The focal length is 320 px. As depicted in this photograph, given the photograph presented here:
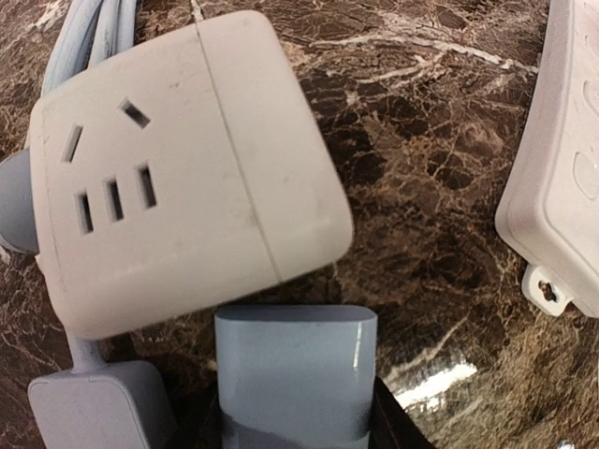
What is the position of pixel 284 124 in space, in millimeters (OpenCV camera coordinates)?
(-1, -16, 51)

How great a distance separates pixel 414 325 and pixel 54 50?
0.558ft

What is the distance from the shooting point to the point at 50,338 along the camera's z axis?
97 millimetres

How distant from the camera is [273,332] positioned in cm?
7.1

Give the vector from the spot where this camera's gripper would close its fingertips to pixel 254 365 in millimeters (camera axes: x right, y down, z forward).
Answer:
(-11, -21, -21)

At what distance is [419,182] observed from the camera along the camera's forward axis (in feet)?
0.357

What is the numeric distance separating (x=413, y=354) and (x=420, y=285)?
24mm

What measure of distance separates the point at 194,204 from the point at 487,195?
11.0 cm

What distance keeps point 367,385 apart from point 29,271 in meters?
0.132

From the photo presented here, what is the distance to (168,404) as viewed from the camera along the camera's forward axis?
90 millimetres

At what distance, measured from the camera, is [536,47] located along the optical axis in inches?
4.86

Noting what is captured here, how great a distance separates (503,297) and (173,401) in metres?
0.127

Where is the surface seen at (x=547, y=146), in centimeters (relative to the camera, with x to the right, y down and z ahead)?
(8.9, -2.8, 8.5)

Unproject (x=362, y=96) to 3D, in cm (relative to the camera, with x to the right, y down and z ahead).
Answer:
(2.7, -4.9, 11.4)

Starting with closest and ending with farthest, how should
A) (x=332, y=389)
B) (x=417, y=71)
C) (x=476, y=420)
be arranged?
(x=332, y=389) → (x=476, y=420) → (x=417, y=71)

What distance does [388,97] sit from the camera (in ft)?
0.373

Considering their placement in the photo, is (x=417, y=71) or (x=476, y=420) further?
(x=417, y=71)

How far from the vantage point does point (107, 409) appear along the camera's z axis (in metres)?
0.069

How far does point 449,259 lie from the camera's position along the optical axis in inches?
4.13

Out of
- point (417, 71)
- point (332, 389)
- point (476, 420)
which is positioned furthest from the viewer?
point (417, 71)

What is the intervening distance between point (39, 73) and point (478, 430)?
257mm

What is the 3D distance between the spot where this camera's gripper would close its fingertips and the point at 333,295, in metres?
0.035

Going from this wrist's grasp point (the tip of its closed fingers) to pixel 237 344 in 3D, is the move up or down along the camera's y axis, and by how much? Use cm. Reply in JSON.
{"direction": "up", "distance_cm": 2.6}

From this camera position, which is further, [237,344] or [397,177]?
[397,177]

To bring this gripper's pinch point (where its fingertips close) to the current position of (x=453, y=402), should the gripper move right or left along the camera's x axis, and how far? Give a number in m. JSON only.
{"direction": "right", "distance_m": 0.058}

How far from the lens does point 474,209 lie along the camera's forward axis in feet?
0.354

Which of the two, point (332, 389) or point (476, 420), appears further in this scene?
point (476, 420)
